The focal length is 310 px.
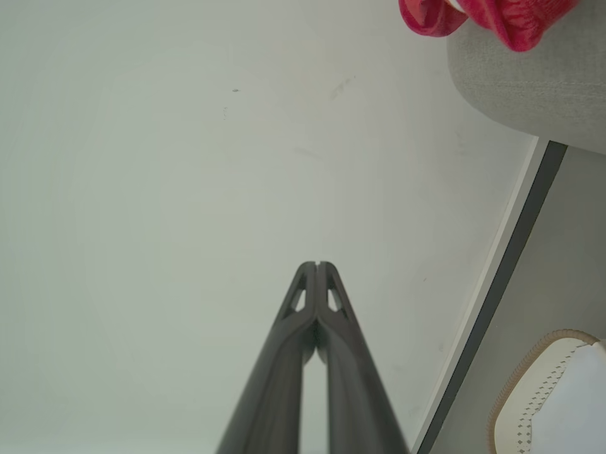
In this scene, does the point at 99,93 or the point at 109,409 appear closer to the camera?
the point at 99,93

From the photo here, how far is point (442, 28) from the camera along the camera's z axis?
0.870 feet

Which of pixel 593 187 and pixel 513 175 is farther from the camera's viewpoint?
pixel 513 175

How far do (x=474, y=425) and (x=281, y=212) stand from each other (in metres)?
0.73

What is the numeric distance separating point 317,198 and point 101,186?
38.4 cm

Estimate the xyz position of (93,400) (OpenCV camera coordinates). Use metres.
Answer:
(-0.553, 0.455, 0.783)

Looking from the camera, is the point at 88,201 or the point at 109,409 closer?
the point at 88,201

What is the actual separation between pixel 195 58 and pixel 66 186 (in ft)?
1.06

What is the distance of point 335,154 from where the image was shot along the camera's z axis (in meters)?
0.55

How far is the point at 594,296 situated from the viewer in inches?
17.94

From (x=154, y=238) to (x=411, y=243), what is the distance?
508 millimetres

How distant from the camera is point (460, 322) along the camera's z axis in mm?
701

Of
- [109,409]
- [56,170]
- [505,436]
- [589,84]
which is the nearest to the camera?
[589,84]

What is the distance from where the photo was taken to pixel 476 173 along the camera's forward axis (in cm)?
56.2

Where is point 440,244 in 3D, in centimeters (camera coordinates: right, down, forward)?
(28.3, 3.5, 61.8)

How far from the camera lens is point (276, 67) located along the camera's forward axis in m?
0.50

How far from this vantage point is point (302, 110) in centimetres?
52.0

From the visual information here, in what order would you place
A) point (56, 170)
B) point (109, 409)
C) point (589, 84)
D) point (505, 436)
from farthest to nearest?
point (109, 409) → point (56, 170) → point (505, 436) → point (589, 84)

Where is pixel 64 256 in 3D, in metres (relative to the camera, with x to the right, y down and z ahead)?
(-0.472, 0.060, 0.617)

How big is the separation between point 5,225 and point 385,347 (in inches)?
32.72

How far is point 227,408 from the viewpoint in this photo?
2.615 feet

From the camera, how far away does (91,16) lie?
463 millimetres

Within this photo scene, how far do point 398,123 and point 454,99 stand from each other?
0.328ft
